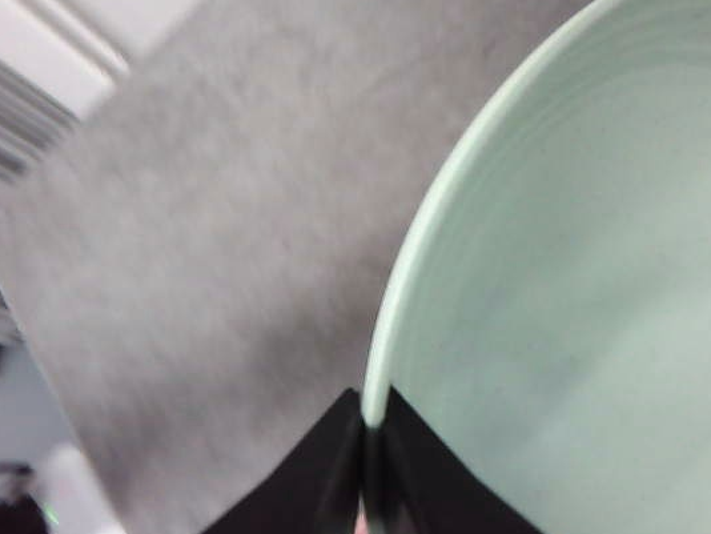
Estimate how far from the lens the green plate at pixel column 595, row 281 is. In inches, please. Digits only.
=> 6.5
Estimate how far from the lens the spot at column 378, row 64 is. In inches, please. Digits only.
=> 21.8
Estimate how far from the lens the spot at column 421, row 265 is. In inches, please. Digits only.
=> 4.0
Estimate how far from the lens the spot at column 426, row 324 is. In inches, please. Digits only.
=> 5.4
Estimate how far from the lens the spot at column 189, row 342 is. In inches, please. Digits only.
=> 20.7
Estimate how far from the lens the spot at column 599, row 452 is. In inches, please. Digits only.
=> 6.7
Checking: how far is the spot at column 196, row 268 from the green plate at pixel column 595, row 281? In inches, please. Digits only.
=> 17.4
